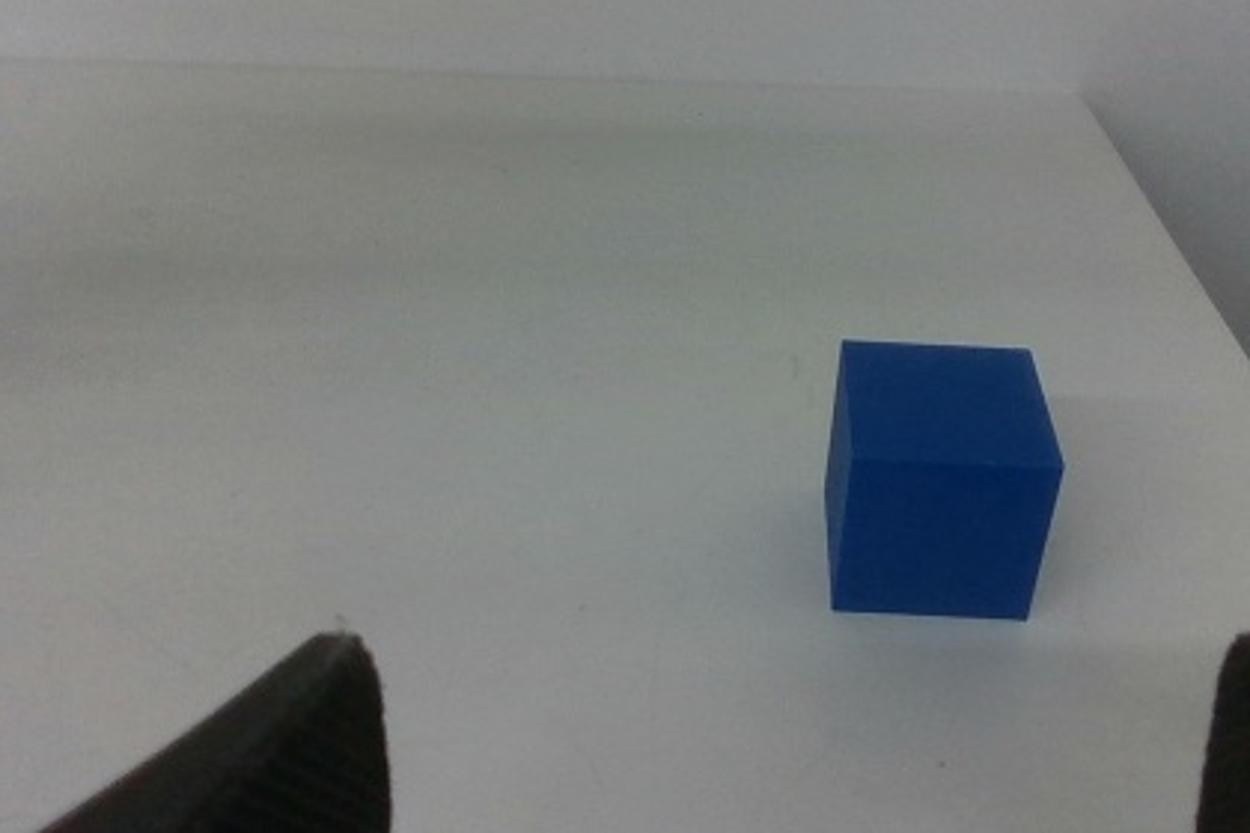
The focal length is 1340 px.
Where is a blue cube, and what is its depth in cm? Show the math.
Position in the image: (944, 474)
Edges: (937, 614), (952, 346)
Size in the image = √((952 - 937)² + (614 - 346)²) = 268 px
Real size ≈ 6.7 cm
Depth = focal length × real size / size in the image = 1340 × 6.7 / 268 = 33.5 cm
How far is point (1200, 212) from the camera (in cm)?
66.4
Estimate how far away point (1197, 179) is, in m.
0.654
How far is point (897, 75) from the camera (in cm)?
61.9
